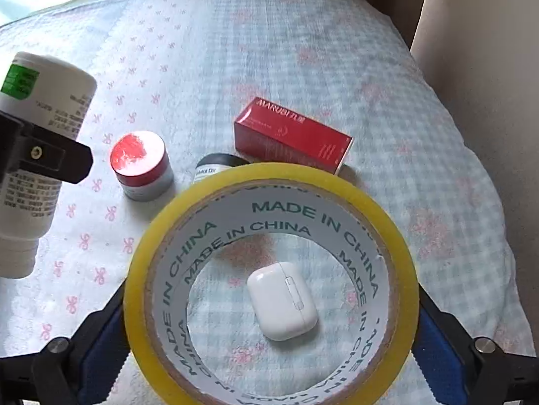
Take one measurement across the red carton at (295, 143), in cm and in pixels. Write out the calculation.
Physical size ≈ 10.2 cm
Edges: (236, 119), (342, 162)
Apparent size = √((342 - 236)² + (162 - 119)²) = 114 px
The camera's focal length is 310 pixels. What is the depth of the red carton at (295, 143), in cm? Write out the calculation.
Depth = focal length · physical size / apparent size = 310 · 10.2 / 114 = 27.7 cm
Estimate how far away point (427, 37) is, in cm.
58.9
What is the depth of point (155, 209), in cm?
26.4
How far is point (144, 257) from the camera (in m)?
0.091
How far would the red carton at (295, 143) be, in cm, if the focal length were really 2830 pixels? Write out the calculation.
Depth = focal length · physical size / apparent size = 2830 · 10.2 / 114 = 253.2 cm
